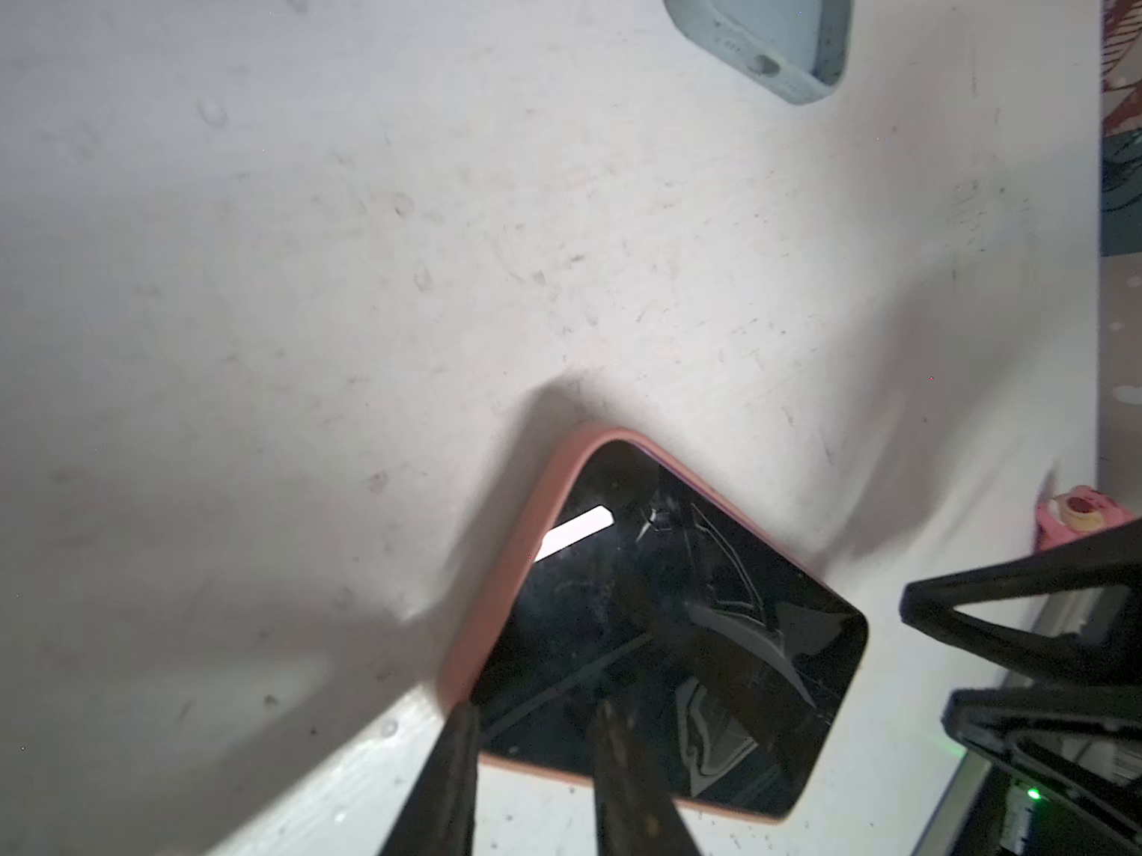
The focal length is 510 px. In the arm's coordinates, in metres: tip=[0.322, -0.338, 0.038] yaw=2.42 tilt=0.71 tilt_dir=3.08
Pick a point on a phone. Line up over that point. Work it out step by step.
Phone: at (640, 603)
Spot straight below the gripper: (496, 698)
Error right in the picture ≈ 0.038 m
Error up in the picture ≈ 0.013 m
Picture right, in the arm's axes = (cos(yaw), sin(yaw)) = (cos(2.42), sin(2.42)) = (-0.751, 0.661)
Picture up, in the arm's axes = (-sin(yaw), cos(yaw)) = (-0.661, -0.751)
Move = error right × picture right + error up × picture up = 0.038 × (-0.751, 0.661) + 0.013 × (-0.661, -0.751) = (-0.037, 0.015) m
Target = tip + move = (0.322, -0.338) + (-0.037, 0.015) = (0.285, -0.323) m
Distance to move = √((-0.037)² + 0.015²) = 0.040 m
Lined up before the move (within 0.02 m)? 0.040 ≥ 0.02, so no
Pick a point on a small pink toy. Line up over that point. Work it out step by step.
Small pink toy: at (1089, 512)
Spot straight below the gripper: (496, 698)
Error right in the picture ≈ 0.417 m
Error up in the picture ≈ -0.006 m, after correcting for the viewing angle (in raw pixels, the point is above the landing spot)
Picture right, in the arm's axes = (cos(yaw), sin(yaw)) = (cos(2.42), sin(2.42)) = (-0.751, 0.661)
Picture up, in the arm's axes = (-sin(yaw), cos(yaw)) = (-0.661, -0.751)
Move = error right × picture right + error up × picture up = 0.417 × (-0.751, 0.661) + (-0.006) × (-0.661, -0.751) = (-0.309, 0.280) m
Target = tip + move = (0.322, -0.338) + (-0.309, 0.280) = (0.013, -0.058) m
Distance to move = √((-0.309)² + 0.280²) = 0.417 m
Lined up before the move (within 0.02 m)? 0.417 ≥ 0.02, so no
